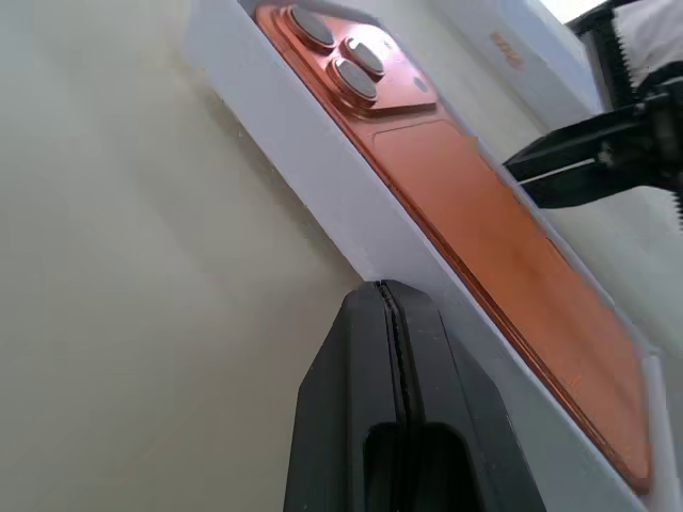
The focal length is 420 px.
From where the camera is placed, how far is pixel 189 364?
0.09 m

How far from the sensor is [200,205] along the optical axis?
108 mm

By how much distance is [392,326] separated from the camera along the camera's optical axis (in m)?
0.07

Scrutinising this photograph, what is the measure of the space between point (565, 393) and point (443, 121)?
9.8 centimetres

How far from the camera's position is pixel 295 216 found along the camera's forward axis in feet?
0.40

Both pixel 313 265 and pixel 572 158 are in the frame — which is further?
pixel 572 158

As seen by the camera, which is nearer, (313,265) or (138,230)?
(138,230)

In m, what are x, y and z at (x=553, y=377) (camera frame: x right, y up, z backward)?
(0.047, -0.027, -0.093)

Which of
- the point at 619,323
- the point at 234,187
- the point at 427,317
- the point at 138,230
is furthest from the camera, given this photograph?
the point at 619,323

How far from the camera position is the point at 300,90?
100mm

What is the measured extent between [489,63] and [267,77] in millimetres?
300

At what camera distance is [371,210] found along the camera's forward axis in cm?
9.7

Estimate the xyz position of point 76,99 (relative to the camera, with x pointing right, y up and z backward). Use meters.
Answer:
(-0.068, 0.040, -0.106)

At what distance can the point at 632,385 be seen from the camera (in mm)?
120

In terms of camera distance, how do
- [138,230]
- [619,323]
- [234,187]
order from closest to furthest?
[138,230]
[234,187]
[619,323]

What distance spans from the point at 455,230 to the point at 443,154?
0.04 m

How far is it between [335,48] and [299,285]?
0.07 m

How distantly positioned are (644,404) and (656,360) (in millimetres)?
48

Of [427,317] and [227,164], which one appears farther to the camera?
[227,164]

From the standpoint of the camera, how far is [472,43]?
1.129 feet

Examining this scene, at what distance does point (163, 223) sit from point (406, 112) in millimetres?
78

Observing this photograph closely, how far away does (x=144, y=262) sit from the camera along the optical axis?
93 millimetres

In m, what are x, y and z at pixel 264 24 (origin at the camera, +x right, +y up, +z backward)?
(-0.020, 0.060, -0.106)
